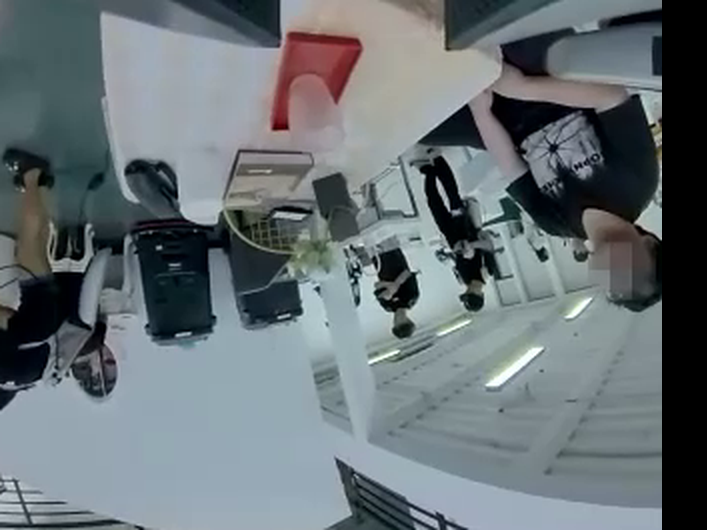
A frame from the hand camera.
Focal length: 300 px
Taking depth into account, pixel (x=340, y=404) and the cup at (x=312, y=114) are 4.22 m apart.
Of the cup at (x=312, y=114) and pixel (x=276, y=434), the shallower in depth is the cup at (x=312, y=114).
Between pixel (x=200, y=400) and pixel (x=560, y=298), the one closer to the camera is pixel (x=200, y=400).
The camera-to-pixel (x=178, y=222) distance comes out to 2.62 m.
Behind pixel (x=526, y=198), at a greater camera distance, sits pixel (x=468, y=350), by 3.65 m.
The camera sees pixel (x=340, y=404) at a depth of 4.04 m.
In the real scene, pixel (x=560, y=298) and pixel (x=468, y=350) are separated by 1.81 m, point to point.
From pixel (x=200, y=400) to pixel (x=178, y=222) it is 1.84 m.
